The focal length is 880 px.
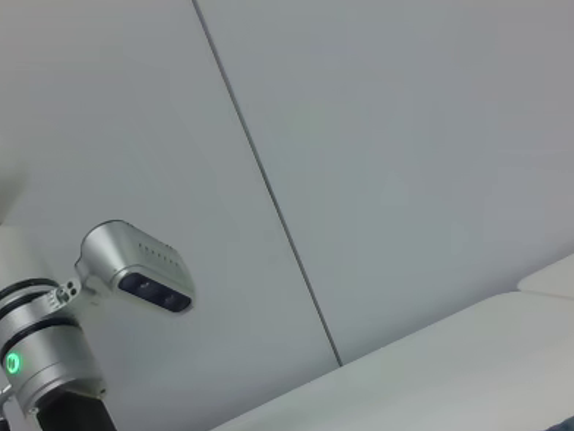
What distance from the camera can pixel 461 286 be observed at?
96.8cm

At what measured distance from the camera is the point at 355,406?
799mm

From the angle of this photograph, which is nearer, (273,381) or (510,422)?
(510,422)

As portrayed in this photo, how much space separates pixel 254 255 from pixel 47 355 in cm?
37.9

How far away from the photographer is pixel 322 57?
903 millimetres

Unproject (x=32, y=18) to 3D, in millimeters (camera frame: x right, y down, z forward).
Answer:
(-236, -182, 825)

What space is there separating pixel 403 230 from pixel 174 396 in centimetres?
29.4

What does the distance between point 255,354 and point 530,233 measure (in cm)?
32.7

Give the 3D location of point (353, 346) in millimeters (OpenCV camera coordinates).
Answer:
(71, 139, 940)

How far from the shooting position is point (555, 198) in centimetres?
98.7

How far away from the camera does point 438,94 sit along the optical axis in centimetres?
93.8

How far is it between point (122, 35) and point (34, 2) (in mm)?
85

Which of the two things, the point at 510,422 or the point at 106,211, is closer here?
the point at 510,422

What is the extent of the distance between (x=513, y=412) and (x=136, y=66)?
1.521 feet

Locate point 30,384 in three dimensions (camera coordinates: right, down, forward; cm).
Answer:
(-15.9, 10.5, 53.7)

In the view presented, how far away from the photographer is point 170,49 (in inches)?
33.88

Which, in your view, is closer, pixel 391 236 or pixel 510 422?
pixel 510 422

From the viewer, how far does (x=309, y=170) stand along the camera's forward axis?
911 mm

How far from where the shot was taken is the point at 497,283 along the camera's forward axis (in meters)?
0.978

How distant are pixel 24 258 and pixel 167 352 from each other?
0.313 metres

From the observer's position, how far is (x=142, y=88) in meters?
0.857
